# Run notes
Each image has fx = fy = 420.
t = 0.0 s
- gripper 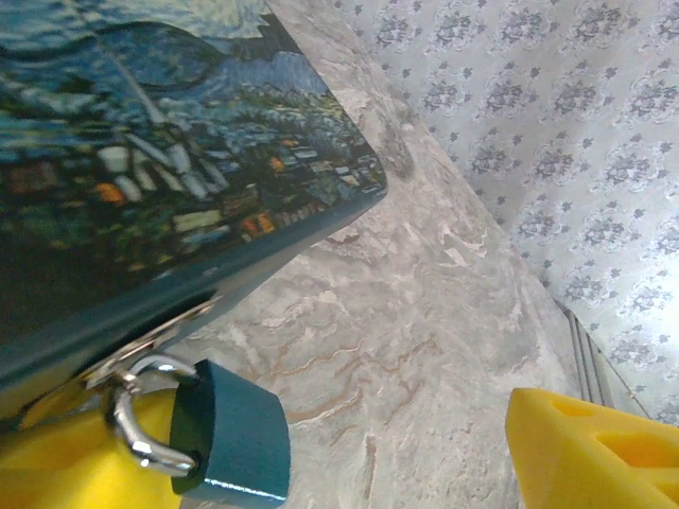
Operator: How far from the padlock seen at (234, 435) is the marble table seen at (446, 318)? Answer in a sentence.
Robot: Going straight from the marble table seen at (446, 318) to the padlock seen at (234, 435) covers 23.6 cm.
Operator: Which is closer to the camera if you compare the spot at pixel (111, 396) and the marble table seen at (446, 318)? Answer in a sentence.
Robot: Weighing the spot at pixel (111, 396) against the marble table seen at (446, 318) for camera distance, the nearer is the spot at pixel (111, 396).
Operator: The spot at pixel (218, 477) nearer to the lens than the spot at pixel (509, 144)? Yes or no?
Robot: yes
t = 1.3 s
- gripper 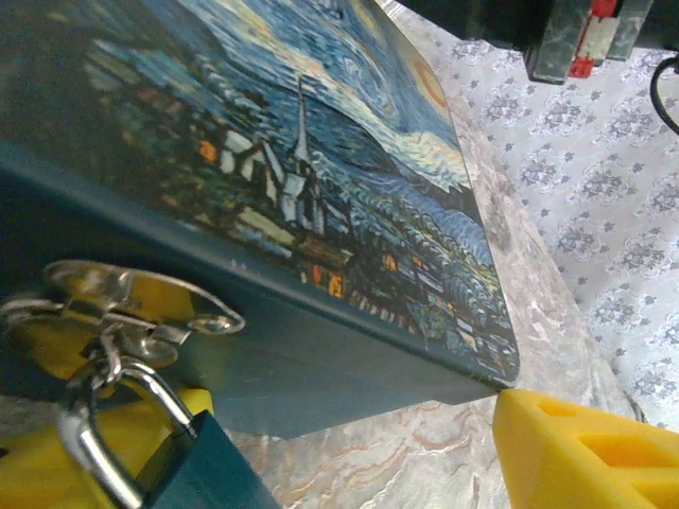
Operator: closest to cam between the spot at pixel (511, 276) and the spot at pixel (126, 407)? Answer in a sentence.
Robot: The spot at pixel (511, 276) and the spot at pixel (126, 407) differ in depth, and the closer of them is the spot at pixel (126, 407).
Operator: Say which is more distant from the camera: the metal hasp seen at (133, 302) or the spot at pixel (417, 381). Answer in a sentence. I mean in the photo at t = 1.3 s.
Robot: For the metal hasp seen at (133, 302) versus the spot at pixel (417, 381), the deeper object is the spot at pixel (417, 381).
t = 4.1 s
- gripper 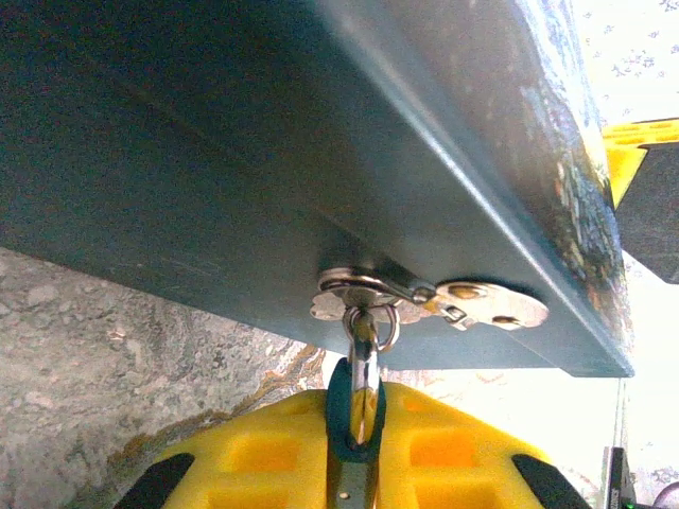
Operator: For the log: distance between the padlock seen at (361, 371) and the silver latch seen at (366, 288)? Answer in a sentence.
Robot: Measured in 3D, the distance from the padlock seen at (361, 371) to the silver latch seen at (366, 288) is 1.4 cm.
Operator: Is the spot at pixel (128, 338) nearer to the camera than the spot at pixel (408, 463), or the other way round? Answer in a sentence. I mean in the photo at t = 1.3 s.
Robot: Between the spot at pixel (408, 463) and the spot at pixel (128, 338), the lens is nearest to the spot at pixel (128, 338).
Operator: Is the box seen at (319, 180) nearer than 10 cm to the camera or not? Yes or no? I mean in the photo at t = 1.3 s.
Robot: yes
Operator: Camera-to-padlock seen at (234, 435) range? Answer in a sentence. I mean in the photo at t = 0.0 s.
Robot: The distance from the camera to the padlock seen at (234, 435) is 7.3 cm.
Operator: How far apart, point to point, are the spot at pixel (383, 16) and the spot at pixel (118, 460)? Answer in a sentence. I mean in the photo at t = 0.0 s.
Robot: The Euclidean distance from the spot at pixel (383, 16) to the spot at pixel (118, 460) measures 60.2 cm.
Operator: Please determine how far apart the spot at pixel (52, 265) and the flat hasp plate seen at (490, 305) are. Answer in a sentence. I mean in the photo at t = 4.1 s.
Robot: The distance from the spot at pixel (52, 265) to the flat hasp plate seen at (490, 305) is 7.4 cm.
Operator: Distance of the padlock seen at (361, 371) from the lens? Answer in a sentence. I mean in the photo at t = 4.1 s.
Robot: The estimated depth of the padlock seen at (361, 371) from the camera is 6.9 cm.
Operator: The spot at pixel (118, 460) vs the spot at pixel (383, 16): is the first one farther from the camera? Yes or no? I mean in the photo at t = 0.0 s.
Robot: no
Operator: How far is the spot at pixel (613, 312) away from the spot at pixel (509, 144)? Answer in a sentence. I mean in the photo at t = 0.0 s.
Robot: The real-world distance between the spot at pixel (613, 312) and the spot at pixel (509, 144) is approximately 26.2 cm.
